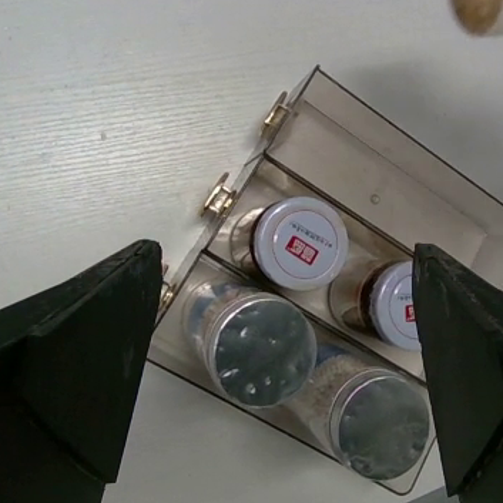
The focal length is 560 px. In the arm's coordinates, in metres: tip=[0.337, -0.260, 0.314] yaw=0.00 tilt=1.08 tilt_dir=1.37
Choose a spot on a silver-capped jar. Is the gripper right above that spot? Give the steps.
Silver-capped jar: pixel (252, 339)
Where the gripper would land: (164, 273)
Gap right in the picture: about 0.031 m
Gap up in the picture: about -0.036 m
Picture right, in the arm's axes = (cos(yaw), sin(yaw)) = (cos(0.00), sin(0.00)) = (1.000, 0.000)
Picture up, in the arm's axes = (-sin(yaw), cos(yaw)) = (0.000, 1.000)
Move = gap right * picture right + gap up * picture up = 0.031 * (1.000, 0.000) + (-0.036) * (0.000, 1.000) = (0.031, -0.036) m
Goal = tip + move = (0.337, -0.260) + (0.031, -0.036) = (0.368, -0.296) m
Distance to move = sqrt(0.031^2 + (-0.036)^2) = 0.048 m
Lined up (within 0.02 m)? 0.048 >= 0.02, so no
